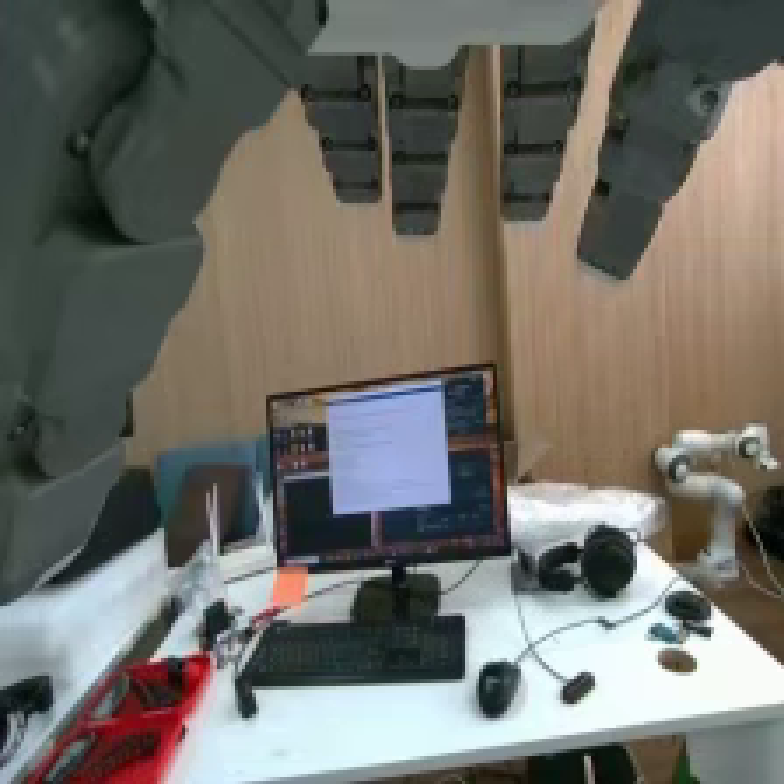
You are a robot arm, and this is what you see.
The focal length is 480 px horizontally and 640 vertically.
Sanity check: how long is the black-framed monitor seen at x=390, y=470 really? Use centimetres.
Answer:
I'd put the black-framed monitor seen at x=390, y=470 at 53.0 centimetres.
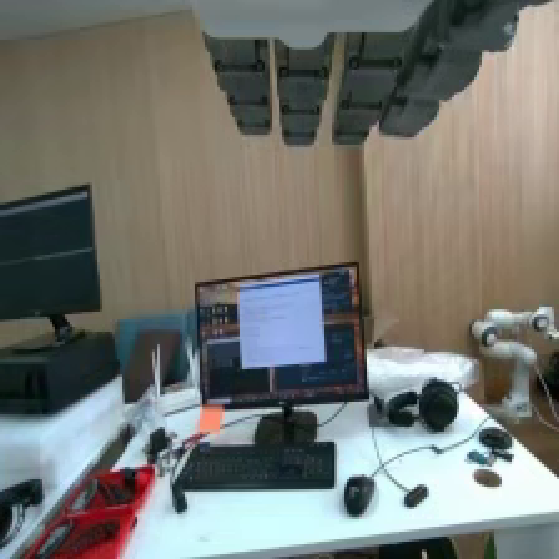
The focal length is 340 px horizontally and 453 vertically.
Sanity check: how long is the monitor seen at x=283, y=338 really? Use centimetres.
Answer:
I'd put the monitor seen at x=283, y=338 at 53.0 centimetres.
